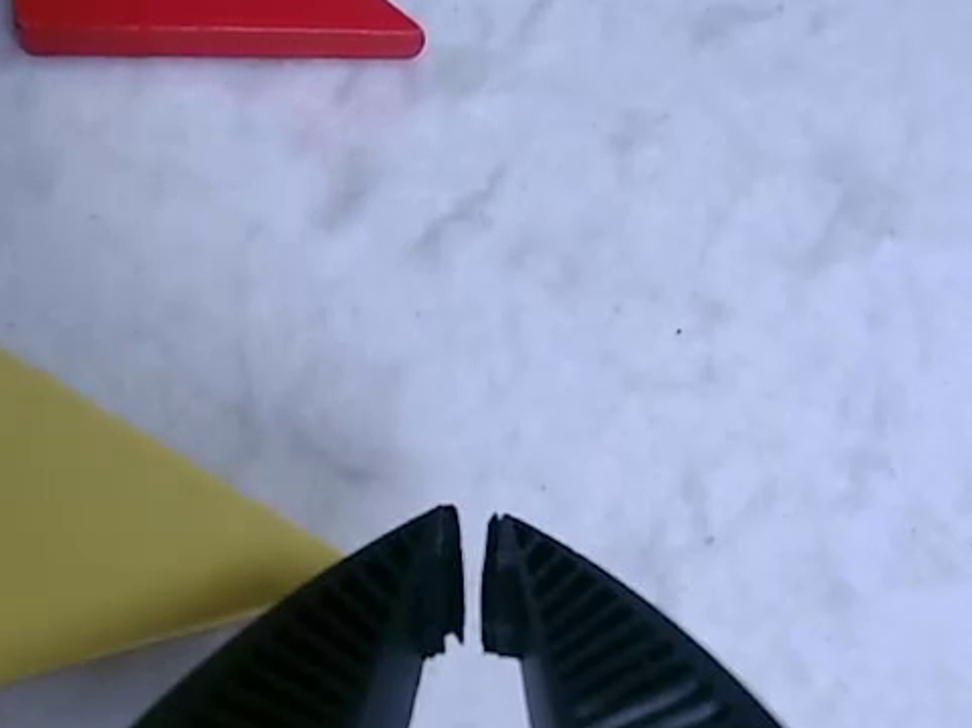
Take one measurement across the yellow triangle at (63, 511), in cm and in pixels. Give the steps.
Real span: about 4.5 cm
Edge pixels: (23, 361), (102, 655)
Span in pixels = sqrt((102 - 23)^2 + (655 - 361)^2) = 304 px
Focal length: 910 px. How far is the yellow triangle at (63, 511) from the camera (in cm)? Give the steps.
Depth = focal length * real span / span in pixels = 910 * 4.5 / 304 = 13.5 cm
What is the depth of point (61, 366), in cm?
14.3
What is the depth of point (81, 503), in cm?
13.4
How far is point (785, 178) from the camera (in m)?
0.194
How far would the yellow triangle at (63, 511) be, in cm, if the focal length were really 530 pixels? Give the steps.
Depth = focal length * real span / span in pixels = 530 * 4.5 / 304 = 7.8 cm
